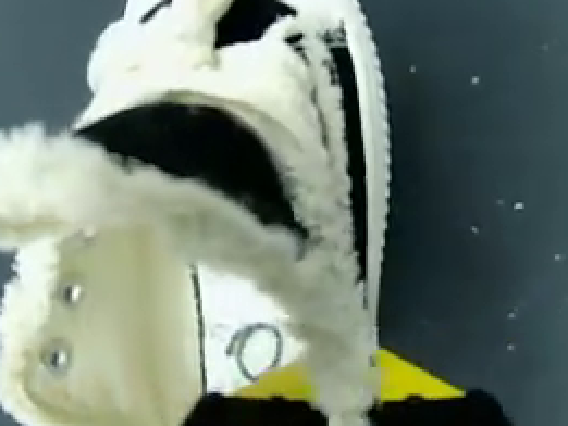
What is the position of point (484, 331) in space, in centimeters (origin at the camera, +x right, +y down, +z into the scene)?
(8.1, 5.1, 17.2)

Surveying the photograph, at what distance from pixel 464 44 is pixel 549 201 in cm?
7.6

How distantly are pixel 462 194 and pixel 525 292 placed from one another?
50 mm

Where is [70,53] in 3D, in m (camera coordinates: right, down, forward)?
(-0.110, -0.077, 0.203)

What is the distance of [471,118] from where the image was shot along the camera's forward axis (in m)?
0.172

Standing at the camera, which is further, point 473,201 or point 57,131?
point 57,131

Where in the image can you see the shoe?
(236, 120)

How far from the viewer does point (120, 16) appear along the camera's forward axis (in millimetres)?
198

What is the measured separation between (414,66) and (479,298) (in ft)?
0.328

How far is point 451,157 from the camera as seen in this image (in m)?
0.173

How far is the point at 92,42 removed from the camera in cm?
20.1

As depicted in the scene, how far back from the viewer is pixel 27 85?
0.209m

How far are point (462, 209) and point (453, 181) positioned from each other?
0.012 m

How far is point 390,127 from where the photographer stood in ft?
0.580

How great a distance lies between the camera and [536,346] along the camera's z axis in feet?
0.553

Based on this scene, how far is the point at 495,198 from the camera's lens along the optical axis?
17.1 centimetres
